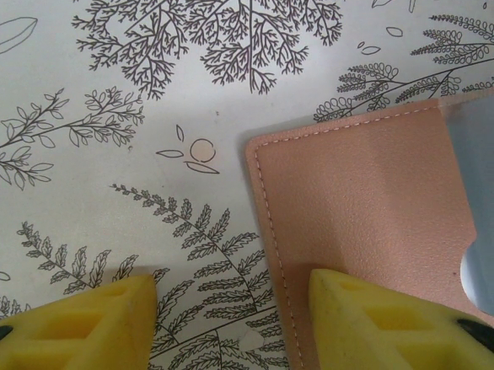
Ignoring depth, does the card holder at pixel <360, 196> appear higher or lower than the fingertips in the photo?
Higher.

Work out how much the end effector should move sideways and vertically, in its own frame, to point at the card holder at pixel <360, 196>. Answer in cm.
Right by 3.8 centimeters, then up by 2.1 centimeters.

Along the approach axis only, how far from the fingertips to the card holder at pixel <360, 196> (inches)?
0.6 inches.

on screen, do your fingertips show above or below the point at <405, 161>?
Below.

